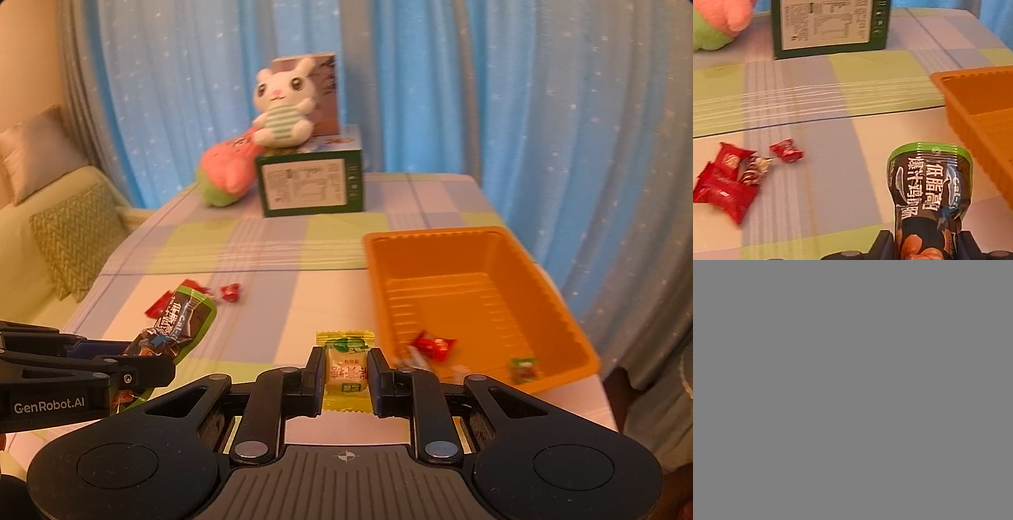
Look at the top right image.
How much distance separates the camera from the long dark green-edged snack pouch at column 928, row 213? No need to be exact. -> 147 millimeters
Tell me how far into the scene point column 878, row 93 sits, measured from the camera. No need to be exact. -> 510 millimeters
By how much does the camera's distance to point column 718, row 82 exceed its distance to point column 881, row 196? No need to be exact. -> 155 millimeters
